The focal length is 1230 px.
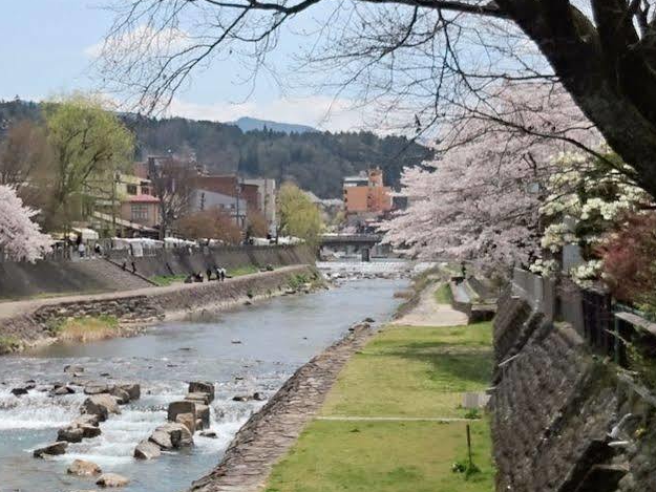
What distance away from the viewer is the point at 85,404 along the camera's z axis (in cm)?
2947

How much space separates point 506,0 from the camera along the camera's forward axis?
8.19 metres

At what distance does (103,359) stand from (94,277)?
32.0m

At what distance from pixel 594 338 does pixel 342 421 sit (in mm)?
6664

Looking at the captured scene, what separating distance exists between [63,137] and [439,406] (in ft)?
176

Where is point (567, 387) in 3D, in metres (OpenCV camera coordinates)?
(2.88, 1.73, 16.03)

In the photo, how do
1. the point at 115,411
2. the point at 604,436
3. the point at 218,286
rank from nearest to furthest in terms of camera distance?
the point at 604,436 → the point at 115,411 → the point at 218,286

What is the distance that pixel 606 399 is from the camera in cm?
1298

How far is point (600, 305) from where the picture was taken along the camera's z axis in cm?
1644

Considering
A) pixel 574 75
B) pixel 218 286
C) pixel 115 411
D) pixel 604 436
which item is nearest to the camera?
pixel 574 75

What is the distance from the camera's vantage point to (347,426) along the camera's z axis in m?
21.5

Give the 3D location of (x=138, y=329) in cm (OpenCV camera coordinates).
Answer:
(-890, 391, 5688)

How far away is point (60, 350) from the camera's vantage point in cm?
4678

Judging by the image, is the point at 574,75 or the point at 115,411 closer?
the point at 574,75

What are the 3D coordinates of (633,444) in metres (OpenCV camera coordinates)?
(2.35, 1.55, 10.33)

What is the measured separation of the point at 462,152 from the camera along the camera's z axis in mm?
33087

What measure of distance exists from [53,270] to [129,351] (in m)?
25.4

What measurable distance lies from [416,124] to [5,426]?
21.8m

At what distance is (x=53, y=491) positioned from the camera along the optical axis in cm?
2142

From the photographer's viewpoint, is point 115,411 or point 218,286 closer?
point 115,411

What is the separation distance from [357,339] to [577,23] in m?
33.9

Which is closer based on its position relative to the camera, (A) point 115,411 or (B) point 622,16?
(B) point 622,16

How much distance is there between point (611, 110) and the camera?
26.2 ft
